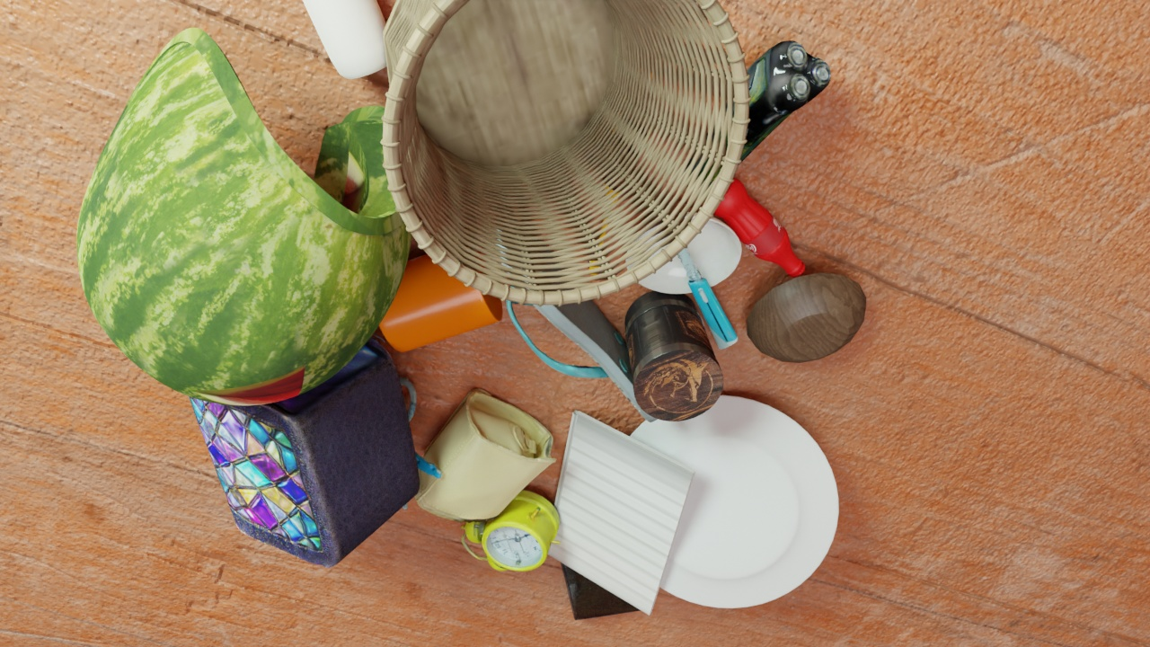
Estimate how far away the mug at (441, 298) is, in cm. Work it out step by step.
Opposite edges: (407, 263), (501, 319)
Actual size across the view ≈ 10.0 cm
Size in the image = sqrt((501 - 407)^2 + (319 - 263)^2) = 109 px
Focal length ≈ 820 px
Depth = focal length * actual size / size in the image = 820 * 10.0 / 109 = 75.2 cm
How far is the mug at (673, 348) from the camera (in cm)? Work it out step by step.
Opposite edges: (673, 295), (673, 421)
Actual size across the view ≈ 12.0 cm
Size in the image = 421 - 295 = 126 px
Depth = focal length * actual size / size in the image = 820 * 12.0 / 126 = 78.1 cm
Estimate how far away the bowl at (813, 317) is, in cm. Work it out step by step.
Opposite edges: (746, 319), (864, 318)
Actual size across the view ≈ 11.4 cm
Size in the image = sqrt((864 - 746)^2 + (319 - 318)^2) = 118 px
Depth = focal length * actual size / size in the image = 820 * 11.4 / 118 = 79.2 cm
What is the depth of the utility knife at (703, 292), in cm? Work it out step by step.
Opposite edges: (681, 250), (730, 346)
Actual size across the view ≈ 10.0 cm
Size in the image = sqrt((730 - 681)^2 + (346 - 250)^2) = 108 px
Depth = focal length * actual size / size in the image = 820 * 10.0 / 108 = 75.9 cm
